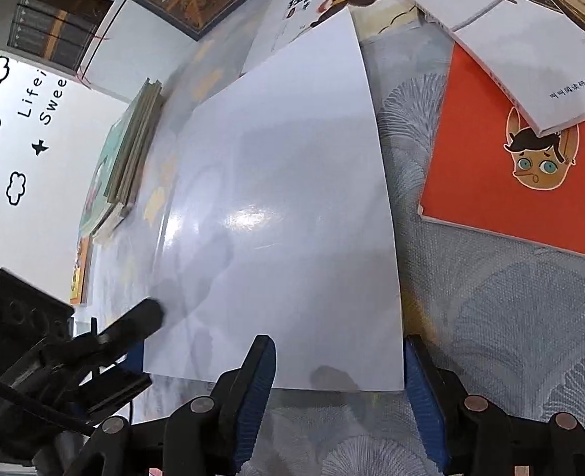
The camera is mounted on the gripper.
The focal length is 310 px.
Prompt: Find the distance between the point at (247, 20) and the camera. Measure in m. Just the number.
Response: 0.336

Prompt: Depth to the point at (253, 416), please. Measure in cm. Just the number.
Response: 7.8

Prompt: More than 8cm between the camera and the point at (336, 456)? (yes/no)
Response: Yes.

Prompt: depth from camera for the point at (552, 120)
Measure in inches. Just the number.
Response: 3.1

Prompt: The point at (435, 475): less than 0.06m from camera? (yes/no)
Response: No.

